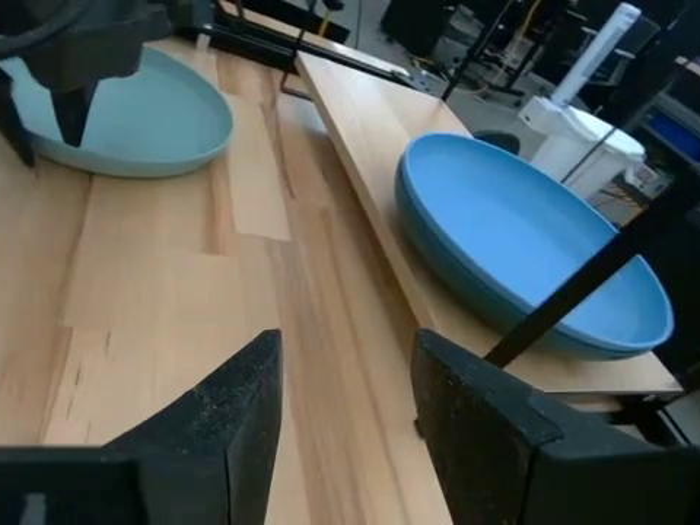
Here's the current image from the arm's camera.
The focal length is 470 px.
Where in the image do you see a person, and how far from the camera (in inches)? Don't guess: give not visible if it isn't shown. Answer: not visible
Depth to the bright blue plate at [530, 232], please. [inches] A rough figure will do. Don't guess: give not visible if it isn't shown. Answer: 15
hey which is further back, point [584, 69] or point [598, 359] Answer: point [584, 69]
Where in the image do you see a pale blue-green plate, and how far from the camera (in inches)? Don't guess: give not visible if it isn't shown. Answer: [129, 118], 14 inches
